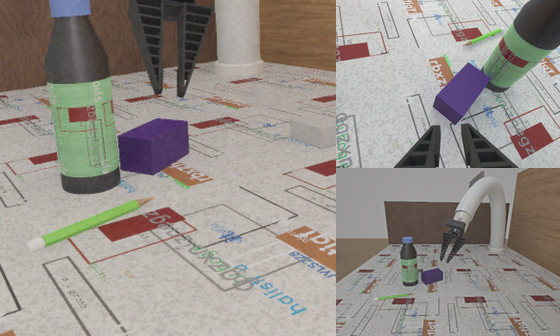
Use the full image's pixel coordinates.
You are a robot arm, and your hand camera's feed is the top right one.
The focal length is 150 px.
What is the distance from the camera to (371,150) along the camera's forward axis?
0.147m

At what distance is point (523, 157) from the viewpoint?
17.3cm

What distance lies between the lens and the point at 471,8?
11.96 inches

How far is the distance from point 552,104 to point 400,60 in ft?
0.774

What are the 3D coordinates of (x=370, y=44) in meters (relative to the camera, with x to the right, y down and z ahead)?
(-0.112, -0.058, 0.211)

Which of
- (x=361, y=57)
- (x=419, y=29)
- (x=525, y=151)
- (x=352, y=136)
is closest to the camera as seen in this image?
(x=352, y=136)

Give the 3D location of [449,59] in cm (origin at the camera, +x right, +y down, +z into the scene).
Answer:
(0.2, -3.8, 22.5)

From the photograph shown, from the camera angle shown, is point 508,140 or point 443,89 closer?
point 443,89

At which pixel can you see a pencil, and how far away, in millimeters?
[484,36], 257 millimeters

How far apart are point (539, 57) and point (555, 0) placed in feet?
0.167

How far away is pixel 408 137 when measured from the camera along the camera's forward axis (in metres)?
0.159

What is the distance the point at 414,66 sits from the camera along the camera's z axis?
20.6cm

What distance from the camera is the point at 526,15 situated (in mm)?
128

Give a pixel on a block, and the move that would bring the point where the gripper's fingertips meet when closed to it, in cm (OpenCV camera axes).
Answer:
(460,93), offset (1.2, -2.7, 4.1)

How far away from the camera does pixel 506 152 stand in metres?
0.172

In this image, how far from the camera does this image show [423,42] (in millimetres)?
232

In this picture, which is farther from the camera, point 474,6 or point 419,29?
point 474,6

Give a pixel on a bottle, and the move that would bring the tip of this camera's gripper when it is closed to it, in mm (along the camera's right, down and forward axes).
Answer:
(524,44), offset (70, -75, 19)

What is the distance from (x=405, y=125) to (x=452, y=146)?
0.188 feet

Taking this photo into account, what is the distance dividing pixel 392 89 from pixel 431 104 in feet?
0.170
